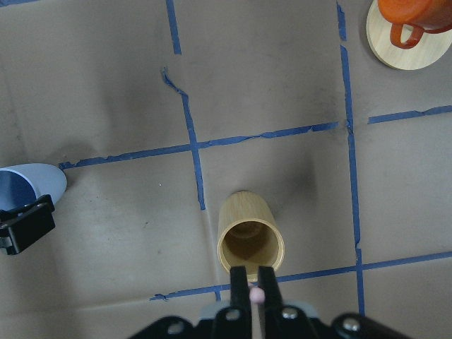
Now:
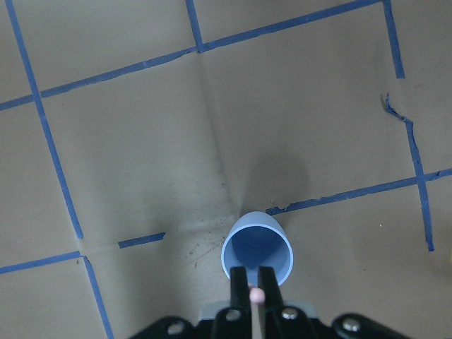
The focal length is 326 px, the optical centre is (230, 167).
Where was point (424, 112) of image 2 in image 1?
[198, 87]
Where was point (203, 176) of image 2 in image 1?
out of view
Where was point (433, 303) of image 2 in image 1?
[204, 254]
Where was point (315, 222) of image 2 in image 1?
[103, 177]
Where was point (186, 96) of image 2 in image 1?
out of view
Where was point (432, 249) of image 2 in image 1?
[204, 208]
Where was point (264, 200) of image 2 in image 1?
[57, 154]
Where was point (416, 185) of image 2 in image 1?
[190, 151]
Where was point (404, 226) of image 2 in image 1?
[180, 186]
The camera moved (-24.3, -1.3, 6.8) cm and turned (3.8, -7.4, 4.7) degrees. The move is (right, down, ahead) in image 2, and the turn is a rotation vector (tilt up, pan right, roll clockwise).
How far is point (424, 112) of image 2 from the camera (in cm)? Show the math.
In image 1: (198, 87)
Lens distortion: small
Corrected for the turn = (198, 87) rotated by (-3.8, 7.4, -4.7) degrees = (235, 111)
Parallax in x = 235 − 424 = -189 px
Pixels from centre = 235 − 230 = 5 px
Depth = (focal length × move right − pixels from centre × move ahead) ÷ parallax = (326 × (-24.3) − 5 × 6.8) ÷ (-189) = (-7921.8 − 34) ÷ (-189) = -7955.8 ÷ (-189) = 42.1 cm
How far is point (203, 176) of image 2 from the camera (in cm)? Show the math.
In image 1: out of view, so can't triangulate
Estimated depth ≈ 45.8 cm
